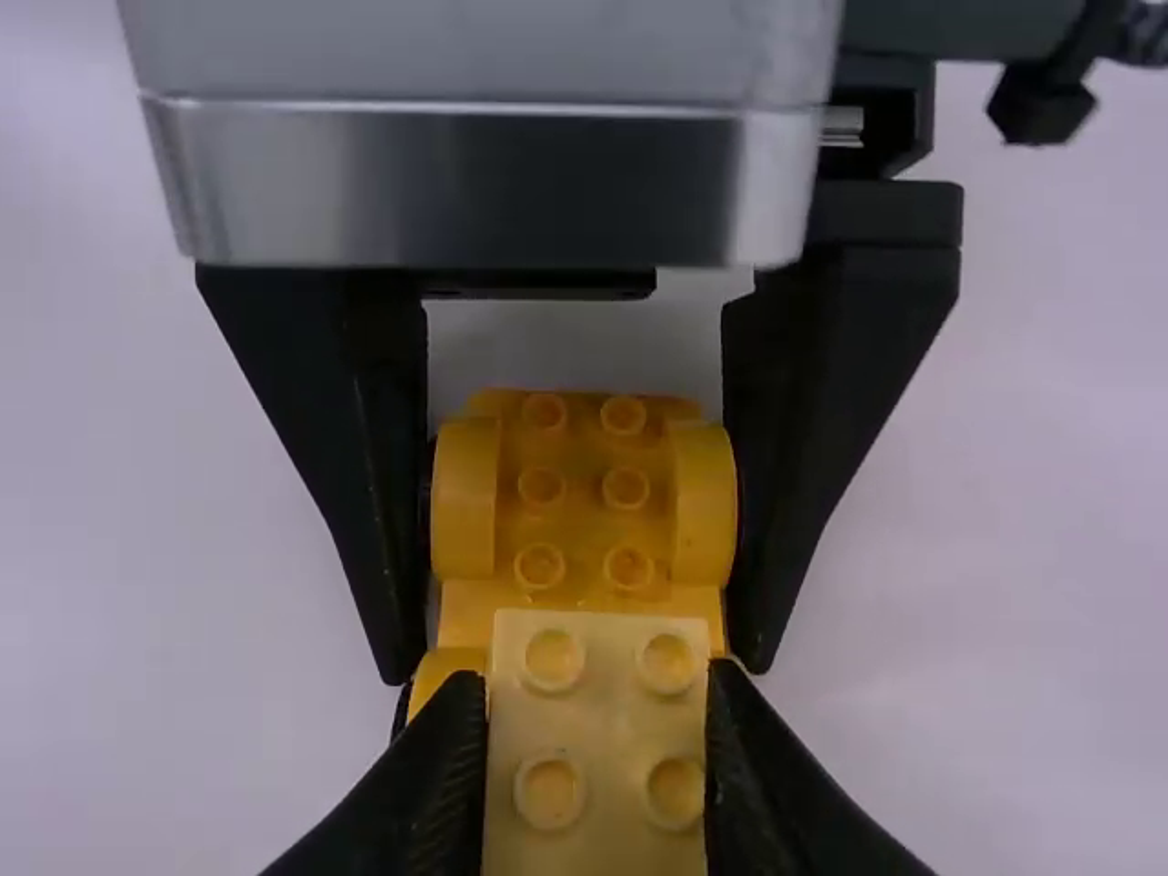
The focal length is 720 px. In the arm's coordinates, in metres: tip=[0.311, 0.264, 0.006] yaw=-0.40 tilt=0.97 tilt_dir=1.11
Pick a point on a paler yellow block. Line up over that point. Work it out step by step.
Paler yellow block: at (594, 749)
Where the gripper would land: (591, 708)
Offset right in the image ≈ 0.000 m
Offset up in the image ≈ -0.005 m
Image right, in the arm's axes = (cos(yaw), sin(yaw)) = (cos(-0.40), sin(-0.40)) = (0.921, -0.389)
Image up, in the arm's axes = (-sin(yaw), cos(yaw)) = (0.389, 0.921)
Move = offset right × image right + offset up × image up = 0.000 × (0.921, -0.389) + (-0.005) × (0.389, 0.921) = (-0.002, -0.005) m
New position = tip + move = (0.311, 0.264) + (-0.002, -0.005) = (0.309, 0.259) m
Length of the move = √((-0.002)² + (-0.005)²) = 0.005 m
Already lined up (within 0.02 m)? 0.005 < 0.02, so yes
